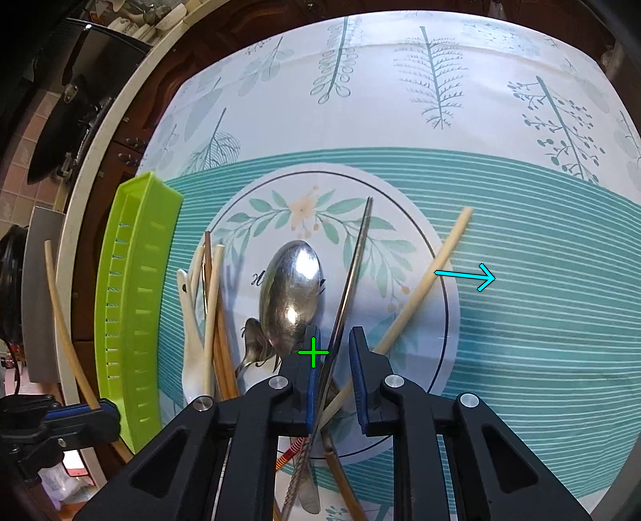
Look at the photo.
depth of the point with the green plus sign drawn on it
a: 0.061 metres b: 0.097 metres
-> b
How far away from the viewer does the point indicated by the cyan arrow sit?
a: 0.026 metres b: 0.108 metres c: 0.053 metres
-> b
